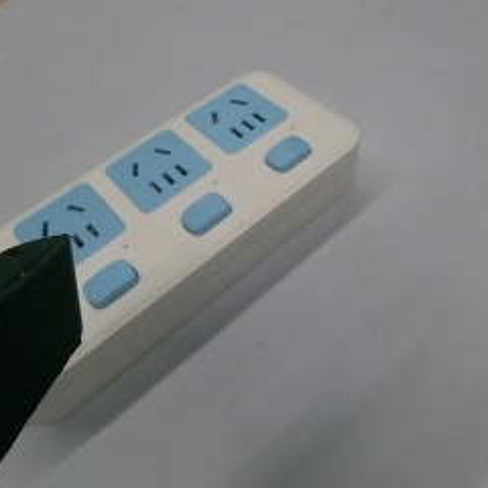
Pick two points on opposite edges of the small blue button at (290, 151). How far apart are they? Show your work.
Real span ≈ 1.7 cm
Endpoints: (271, 166), (304, 141)
Span in pixels = sqrt((304 - 271)^2 + (166 - 141)^2) = 41 px
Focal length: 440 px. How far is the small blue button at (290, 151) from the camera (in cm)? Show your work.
Depth = focal length * real span / span in pixels = 440 * 1.7 / 41 = 18.2 cm
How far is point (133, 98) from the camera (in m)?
0.252
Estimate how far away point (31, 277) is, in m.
0.075
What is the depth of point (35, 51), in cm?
28.8
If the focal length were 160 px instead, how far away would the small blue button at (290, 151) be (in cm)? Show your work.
Depth = focal length * real span / span in pixels = 160 * 1.7 / 41 = 6.6 cm
